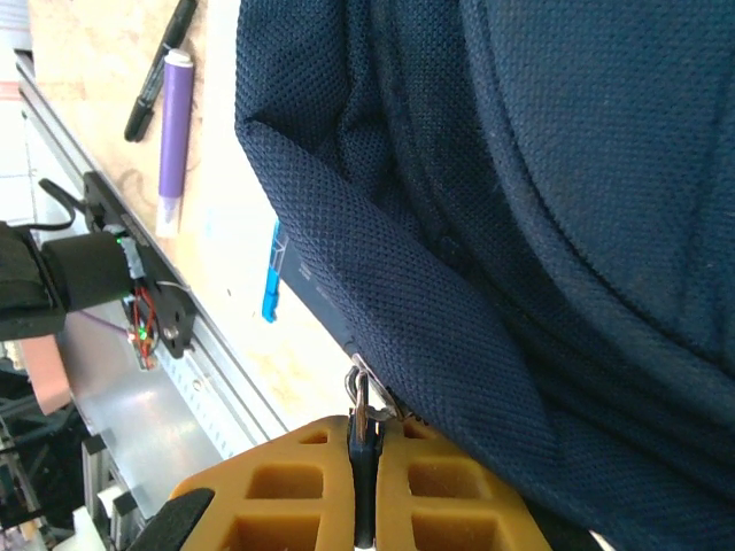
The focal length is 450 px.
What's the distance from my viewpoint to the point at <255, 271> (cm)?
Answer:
28.1 centimetres
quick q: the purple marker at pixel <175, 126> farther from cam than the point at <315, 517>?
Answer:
yep
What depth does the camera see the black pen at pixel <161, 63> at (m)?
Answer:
0.285 metres
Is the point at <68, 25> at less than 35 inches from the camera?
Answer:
yep
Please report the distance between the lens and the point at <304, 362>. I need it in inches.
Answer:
10.7 inches
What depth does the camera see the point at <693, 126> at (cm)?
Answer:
6.1 centimetres
